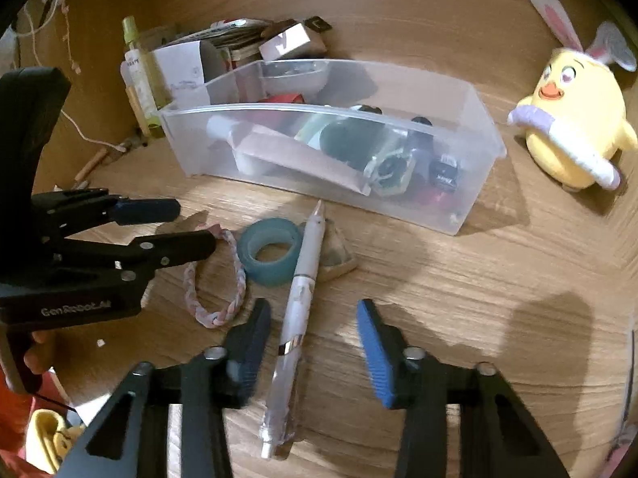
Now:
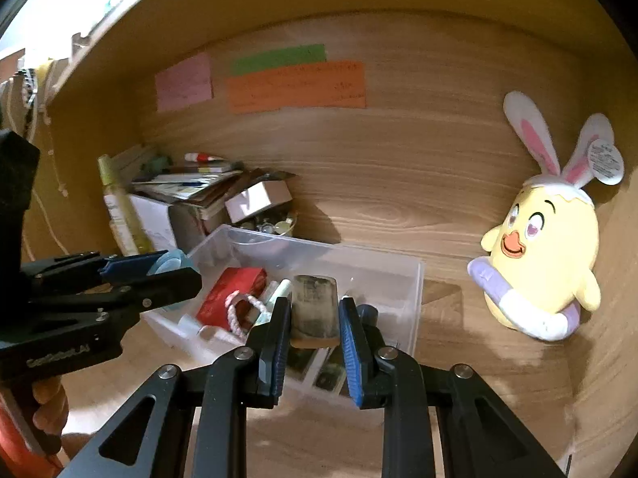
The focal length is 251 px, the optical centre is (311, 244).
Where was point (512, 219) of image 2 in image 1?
[546, 75]
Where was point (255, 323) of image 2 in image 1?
[294, 133]
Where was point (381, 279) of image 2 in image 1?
[429, 100]
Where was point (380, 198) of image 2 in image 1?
[416, 51]
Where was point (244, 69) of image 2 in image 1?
out of view
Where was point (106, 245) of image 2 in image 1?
[118, 123]
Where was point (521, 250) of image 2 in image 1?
[560, 93]
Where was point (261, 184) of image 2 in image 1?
[298, 25]
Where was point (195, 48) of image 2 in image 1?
out of view
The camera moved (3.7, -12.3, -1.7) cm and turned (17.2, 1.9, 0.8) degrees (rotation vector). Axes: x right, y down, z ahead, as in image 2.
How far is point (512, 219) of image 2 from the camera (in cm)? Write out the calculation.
In image 1: (546, 75)
Lens distortion: too large to triangulate
Depth ~ 21.5 cm
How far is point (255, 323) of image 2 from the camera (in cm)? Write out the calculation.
In image 1: (294, 133)
Lens distortion: too large to triangulate
Depth ~ 26.4 cm
